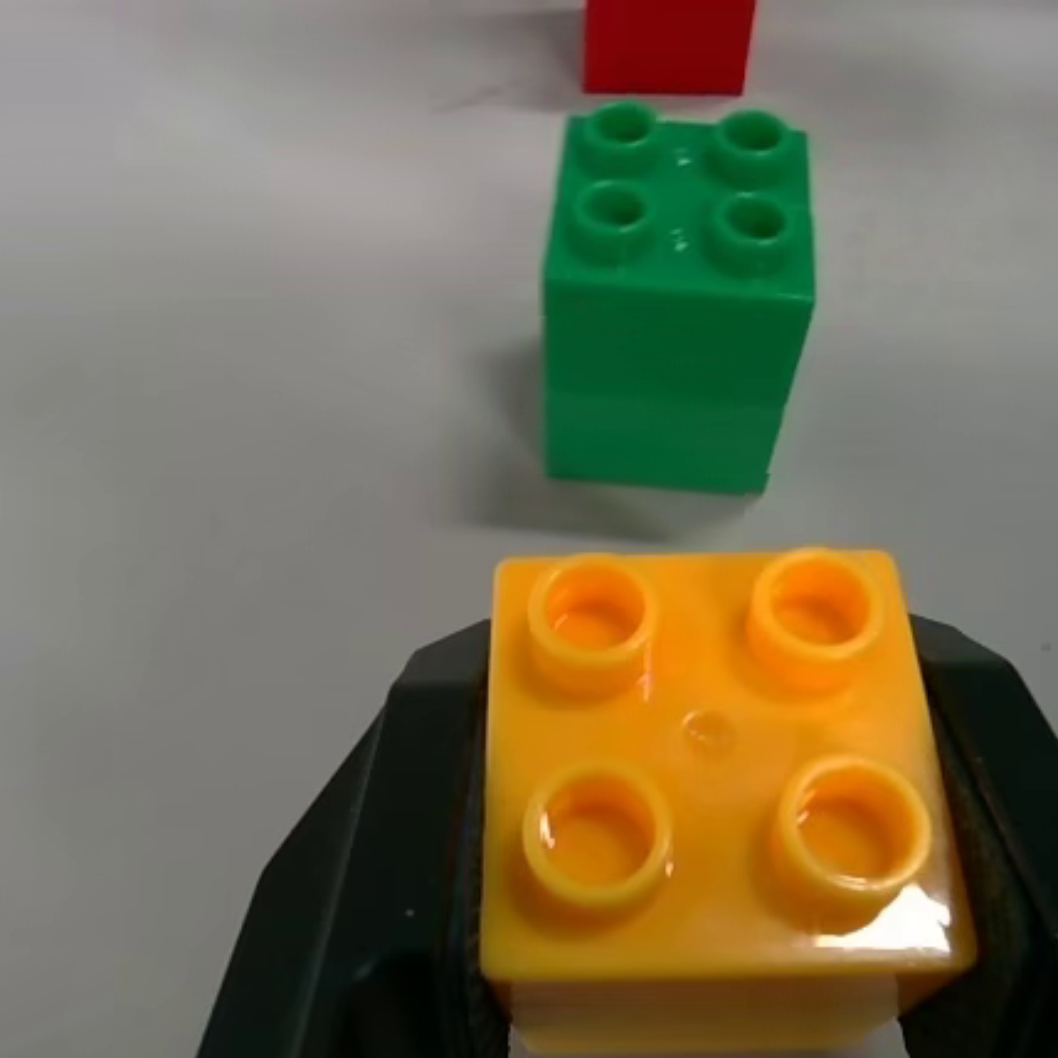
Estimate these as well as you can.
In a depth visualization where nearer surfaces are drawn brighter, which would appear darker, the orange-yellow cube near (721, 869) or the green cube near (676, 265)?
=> The green cube
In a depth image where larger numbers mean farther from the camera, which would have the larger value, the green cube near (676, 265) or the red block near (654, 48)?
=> The red block
